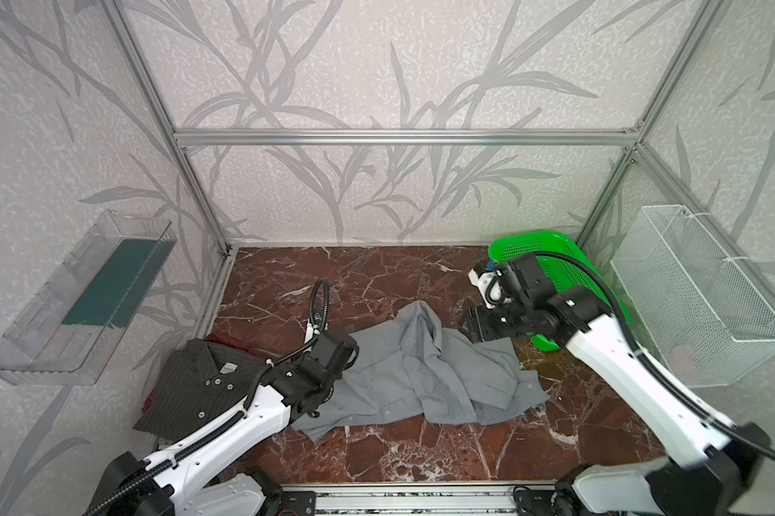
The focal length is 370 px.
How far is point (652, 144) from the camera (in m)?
0.958
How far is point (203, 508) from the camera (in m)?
0.517
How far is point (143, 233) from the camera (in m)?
0.898
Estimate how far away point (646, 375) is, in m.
0.451
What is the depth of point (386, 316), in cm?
107.1
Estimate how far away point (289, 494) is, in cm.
77.1
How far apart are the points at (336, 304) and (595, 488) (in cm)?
74.4
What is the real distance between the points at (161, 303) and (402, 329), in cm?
62.4
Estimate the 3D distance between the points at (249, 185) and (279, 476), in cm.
78.6
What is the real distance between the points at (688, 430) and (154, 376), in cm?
103.9
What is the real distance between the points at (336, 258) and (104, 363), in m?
0.709
